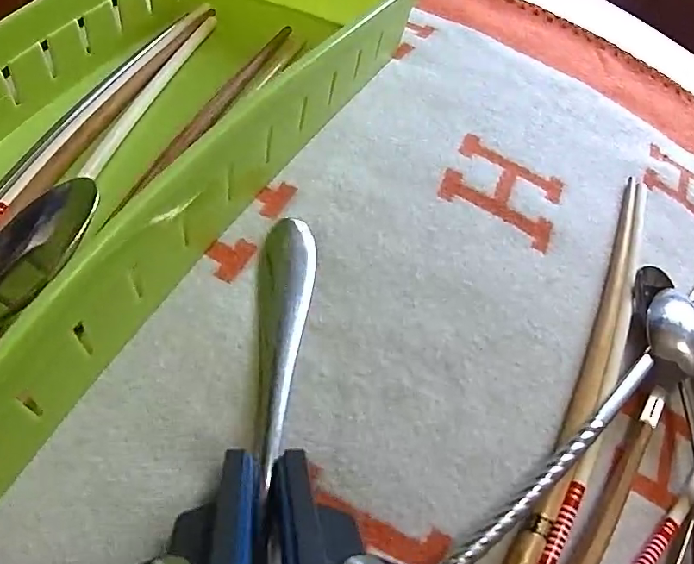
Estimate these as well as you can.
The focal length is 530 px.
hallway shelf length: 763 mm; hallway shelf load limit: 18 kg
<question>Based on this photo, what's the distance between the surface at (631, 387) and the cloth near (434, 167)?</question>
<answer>Somewhere around 0.105 m.</answer>
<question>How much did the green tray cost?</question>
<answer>The photo can't show what the tray cost.</answer>
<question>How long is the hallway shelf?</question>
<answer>763 mm</answer>
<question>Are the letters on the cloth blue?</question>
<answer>No, they're orange-red.</answer>
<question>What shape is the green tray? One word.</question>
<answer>Rectangular</answer>
